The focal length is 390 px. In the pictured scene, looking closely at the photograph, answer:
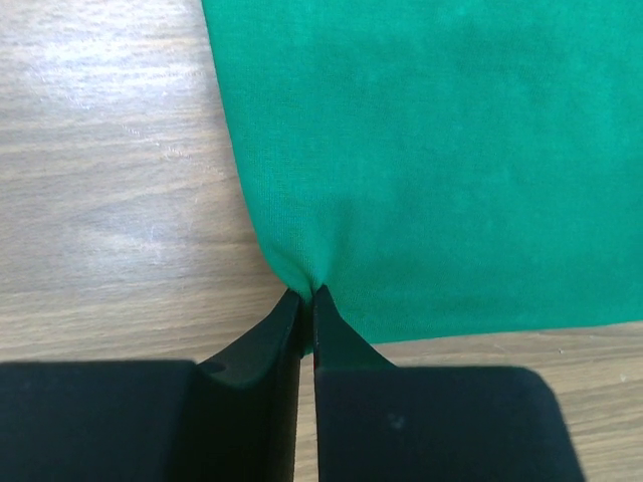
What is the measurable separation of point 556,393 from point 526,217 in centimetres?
10.3

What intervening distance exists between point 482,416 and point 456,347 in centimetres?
15.8

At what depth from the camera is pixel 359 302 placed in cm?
15.8

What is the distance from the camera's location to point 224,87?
0.407 ft

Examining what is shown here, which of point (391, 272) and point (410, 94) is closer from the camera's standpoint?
point (410, 94)

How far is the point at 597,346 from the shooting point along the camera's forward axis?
0.191 m

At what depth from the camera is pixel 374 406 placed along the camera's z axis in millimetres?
32

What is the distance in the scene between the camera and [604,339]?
0.190 m

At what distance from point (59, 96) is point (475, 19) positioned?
134mm

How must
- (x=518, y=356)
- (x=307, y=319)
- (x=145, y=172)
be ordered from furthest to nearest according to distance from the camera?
(x=518, y=356) → (x=145, y=172) → (x=307, y=319)

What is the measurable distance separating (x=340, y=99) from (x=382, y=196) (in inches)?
1.46

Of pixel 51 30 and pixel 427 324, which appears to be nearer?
pixel 51 30

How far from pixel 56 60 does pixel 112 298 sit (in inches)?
3.12

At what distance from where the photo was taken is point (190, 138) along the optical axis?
12.8 cm

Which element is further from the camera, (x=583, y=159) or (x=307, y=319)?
(x=583, y=159)

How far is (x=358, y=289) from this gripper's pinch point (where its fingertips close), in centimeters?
2.0

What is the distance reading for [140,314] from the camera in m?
0.147

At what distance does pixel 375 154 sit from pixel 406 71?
29 millimetres

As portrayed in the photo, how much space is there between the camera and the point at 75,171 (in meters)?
0.126

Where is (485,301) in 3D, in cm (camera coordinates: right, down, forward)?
(6.9, 2.4, 16.8)

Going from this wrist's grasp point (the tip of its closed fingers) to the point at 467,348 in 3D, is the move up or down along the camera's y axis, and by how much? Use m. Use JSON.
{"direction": "down", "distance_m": 0.031}

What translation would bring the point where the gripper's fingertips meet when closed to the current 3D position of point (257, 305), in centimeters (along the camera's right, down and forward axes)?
(-2.0, 0.7, 0.4)

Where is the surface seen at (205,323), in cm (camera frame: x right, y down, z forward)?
(-4.6, 3.0, 15.3)

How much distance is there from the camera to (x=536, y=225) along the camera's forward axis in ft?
0.522

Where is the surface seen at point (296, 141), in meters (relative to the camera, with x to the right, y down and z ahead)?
(-0.009, -0.036, 0.135)

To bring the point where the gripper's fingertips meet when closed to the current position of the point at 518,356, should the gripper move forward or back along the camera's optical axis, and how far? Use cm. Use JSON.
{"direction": "forward", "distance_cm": 3.6}

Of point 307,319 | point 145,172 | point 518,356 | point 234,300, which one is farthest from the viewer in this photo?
point 518,356
